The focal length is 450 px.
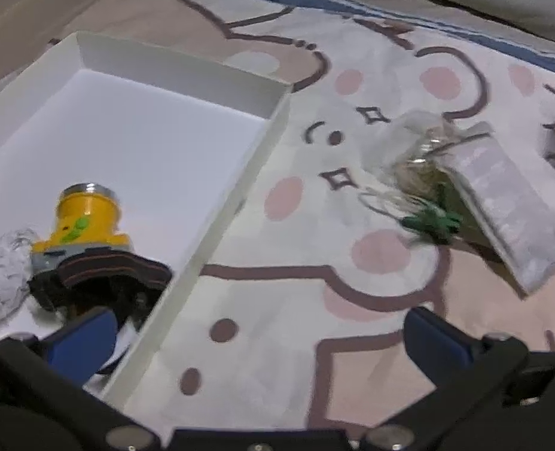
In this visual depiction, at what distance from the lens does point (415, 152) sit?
1.267 feet

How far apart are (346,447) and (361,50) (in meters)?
0.50

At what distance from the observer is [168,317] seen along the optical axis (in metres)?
0.29

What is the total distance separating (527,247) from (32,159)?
0.46 meters

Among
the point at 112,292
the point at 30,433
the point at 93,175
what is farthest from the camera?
the point at 93,175

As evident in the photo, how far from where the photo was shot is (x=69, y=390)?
2.64 inches

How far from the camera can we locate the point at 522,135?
0.41m

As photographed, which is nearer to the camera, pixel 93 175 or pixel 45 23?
pixel 93 175

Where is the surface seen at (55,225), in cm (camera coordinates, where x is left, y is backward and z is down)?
(19.0, -34.9, 0.2)

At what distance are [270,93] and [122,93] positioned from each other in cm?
17.0

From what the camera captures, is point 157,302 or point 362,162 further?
point 362,162

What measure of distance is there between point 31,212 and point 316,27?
0.39 metres

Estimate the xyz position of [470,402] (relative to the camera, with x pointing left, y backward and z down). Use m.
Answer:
(-0.032, -0.066, 0.030)

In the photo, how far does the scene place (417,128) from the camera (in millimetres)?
424

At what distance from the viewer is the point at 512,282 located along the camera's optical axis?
1.036 ft

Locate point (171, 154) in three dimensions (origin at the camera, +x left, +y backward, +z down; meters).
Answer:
(0.099, -0.405, -0.066)

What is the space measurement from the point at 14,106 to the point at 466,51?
50.8 cm

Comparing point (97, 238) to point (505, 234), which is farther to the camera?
point (505, 234)

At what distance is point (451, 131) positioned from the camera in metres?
0.41

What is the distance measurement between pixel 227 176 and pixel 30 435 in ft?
1.15

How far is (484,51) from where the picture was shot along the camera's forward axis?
454 mm

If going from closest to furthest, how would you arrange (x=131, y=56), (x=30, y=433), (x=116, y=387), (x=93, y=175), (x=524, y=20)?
(x=30, y=433), (x=116, y=387), (x=93, y=175), (x=131, y=56), (x=524, y=20)

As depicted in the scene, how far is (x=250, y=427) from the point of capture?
10.31 inches
